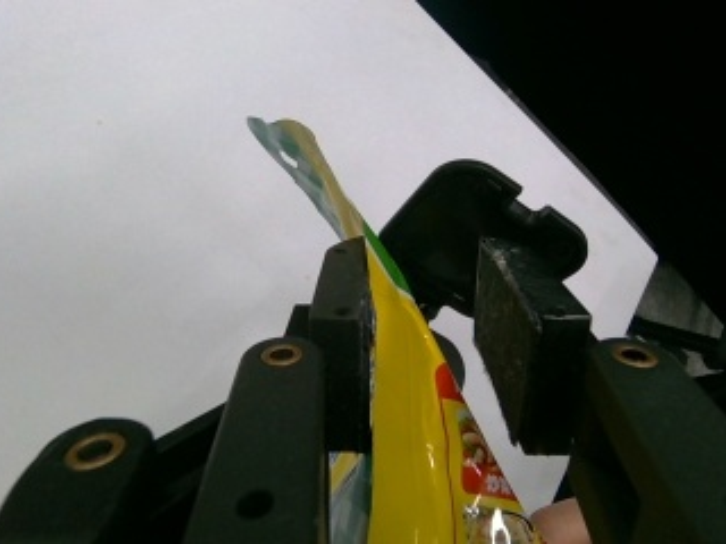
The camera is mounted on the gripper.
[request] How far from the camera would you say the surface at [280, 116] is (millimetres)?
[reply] 351 millimetres
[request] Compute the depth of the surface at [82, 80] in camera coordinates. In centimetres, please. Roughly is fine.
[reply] 30 centimetres
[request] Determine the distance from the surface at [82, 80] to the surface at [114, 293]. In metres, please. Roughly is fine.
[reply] 0.14 metres
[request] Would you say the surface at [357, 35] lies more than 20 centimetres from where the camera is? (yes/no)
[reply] Yes
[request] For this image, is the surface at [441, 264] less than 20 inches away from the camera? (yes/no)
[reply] Yes
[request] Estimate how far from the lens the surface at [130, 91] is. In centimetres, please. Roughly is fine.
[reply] 31 centimetres
